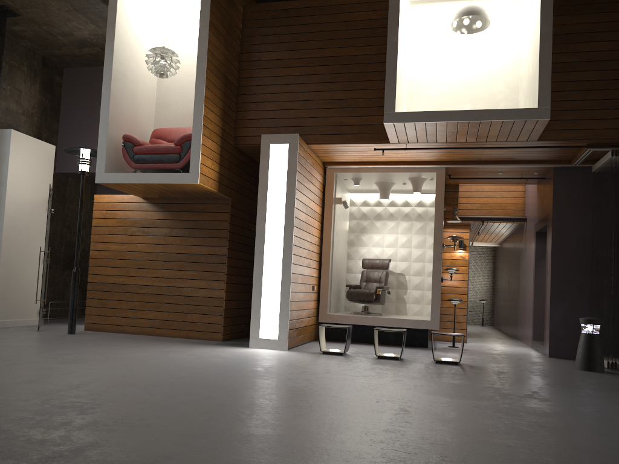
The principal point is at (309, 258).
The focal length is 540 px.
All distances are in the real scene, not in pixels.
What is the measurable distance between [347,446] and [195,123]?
5500mm

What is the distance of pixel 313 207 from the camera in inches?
341

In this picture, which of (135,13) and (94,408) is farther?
(135,13)

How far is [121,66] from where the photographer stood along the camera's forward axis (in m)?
7.90

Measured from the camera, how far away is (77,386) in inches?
168

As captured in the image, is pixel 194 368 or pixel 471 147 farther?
pixel 471 147

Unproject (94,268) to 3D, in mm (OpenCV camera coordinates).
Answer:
(-3559, 162, 8866)

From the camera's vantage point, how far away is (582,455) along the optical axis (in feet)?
10.0

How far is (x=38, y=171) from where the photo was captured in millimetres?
9249

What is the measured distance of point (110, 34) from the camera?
774cm

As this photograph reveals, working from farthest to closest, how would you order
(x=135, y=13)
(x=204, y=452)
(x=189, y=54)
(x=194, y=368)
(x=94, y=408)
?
(x=189, y=54), (x=135, y=13), (x=194, y=368), (x=94, y=408), (x=204, y=452)

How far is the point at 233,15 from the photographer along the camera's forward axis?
8174 millimetres

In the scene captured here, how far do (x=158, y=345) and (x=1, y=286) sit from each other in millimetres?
3206

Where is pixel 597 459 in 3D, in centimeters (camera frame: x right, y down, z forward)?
(161, 112, 299)

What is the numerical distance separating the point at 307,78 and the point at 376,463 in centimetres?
668

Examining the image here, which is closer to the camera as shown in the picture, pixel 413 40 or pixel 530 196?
pixel 413 40

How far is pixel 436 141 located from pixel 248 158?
125 inches

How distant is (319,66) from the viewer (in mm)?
8169

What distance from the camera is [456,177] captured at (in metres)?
9.60

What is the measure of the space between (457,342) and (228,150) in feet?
18.4

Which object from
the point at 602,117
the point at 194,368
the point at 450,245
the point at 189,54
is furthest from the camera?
the point at 450,245

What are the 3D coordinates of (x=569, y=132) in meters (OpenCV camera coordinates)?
(3.52, -1.72, 7.25)

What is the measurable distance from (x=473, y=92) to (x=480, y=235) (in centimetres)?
640
